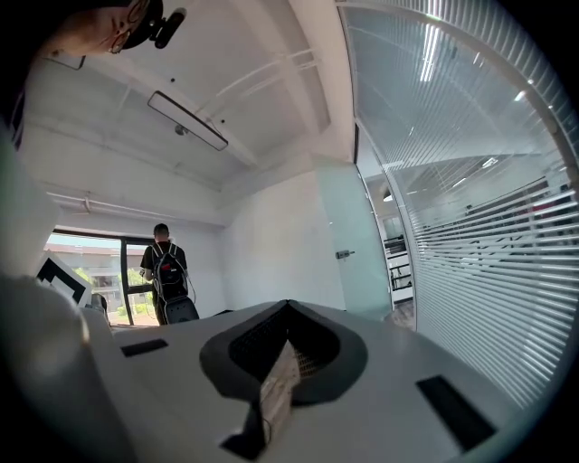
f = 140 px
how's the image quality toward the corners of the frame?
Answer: The corners go black from the fisheye lens vignetting.
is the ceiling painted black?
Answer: No, it's white.
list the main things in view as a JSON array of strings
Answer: ["person wearing a backpack", "window", "open door", "glass partition with blinds", "ceiling light", "table", "black gripper part", "part of a face with glasses"]
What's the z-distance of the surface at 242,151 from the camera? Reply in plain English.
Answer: Close to 235 cm.
